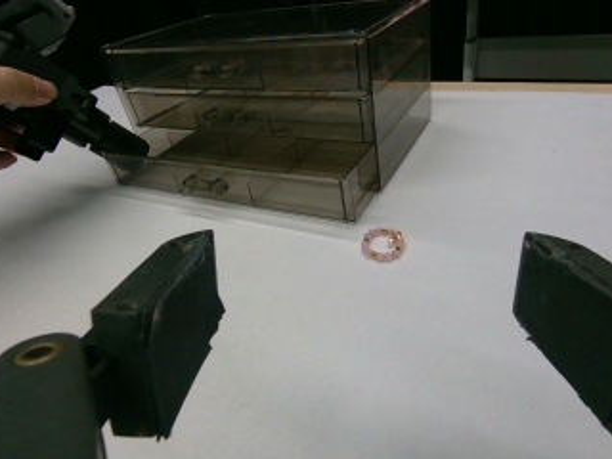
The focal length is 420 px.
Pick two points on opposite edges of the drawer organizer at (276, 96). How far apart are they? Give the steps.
True span ≈ 26.0 cm
Edge pixels: (131, 119), (429, 108)
Span in the image = √((429 − 131)² + (119 − 108)²) = 298 px
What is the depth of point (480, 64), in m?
1.682
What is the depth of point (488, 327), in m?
0.186
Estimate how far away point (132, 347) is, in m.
0.062
